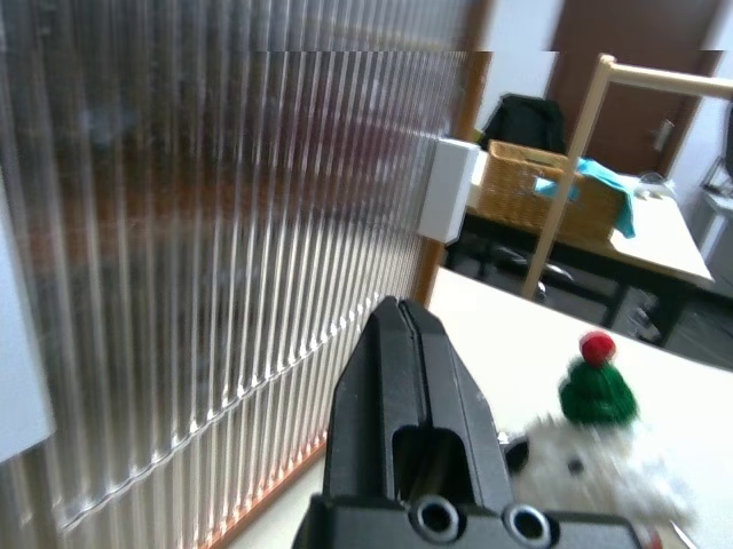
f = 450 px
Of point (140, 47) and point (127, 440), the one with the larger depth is point (127, 440).
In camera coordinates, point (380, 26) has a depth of 17 centimeters.
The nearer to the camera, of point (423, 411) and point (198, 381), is point (423, 411).
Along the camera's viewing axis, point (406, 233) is 26 centimeters out.
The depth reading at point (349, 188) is 20 centimeters.
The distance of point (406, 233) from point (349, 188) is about 7 centimeters.
